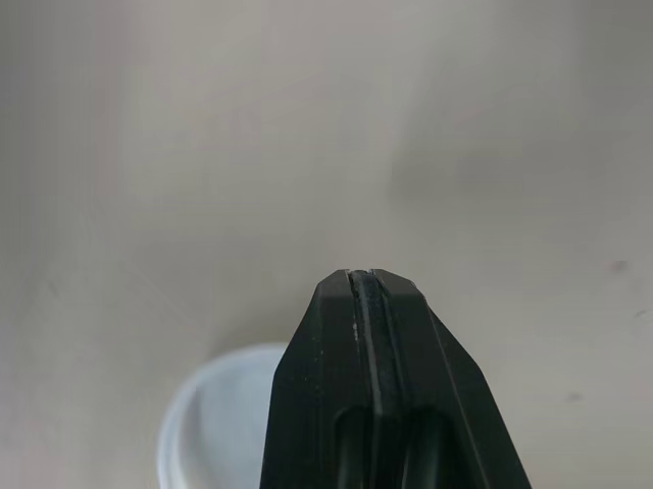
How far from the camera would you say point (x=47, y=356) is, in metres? 0.107 m
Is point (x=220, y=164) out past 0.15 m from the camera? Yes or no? No
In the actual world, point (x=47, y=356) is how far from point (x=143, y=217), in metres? 0.046 m
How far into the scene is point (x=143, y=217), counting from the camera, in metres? 0.107 m
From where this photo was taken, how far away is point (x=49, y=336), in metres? 0.107 m
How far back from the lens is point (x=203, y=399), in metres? 0.109 m
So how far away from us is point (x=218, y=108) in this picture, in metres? 0.105 m
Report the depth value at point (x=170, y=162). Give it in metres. 0.105 m
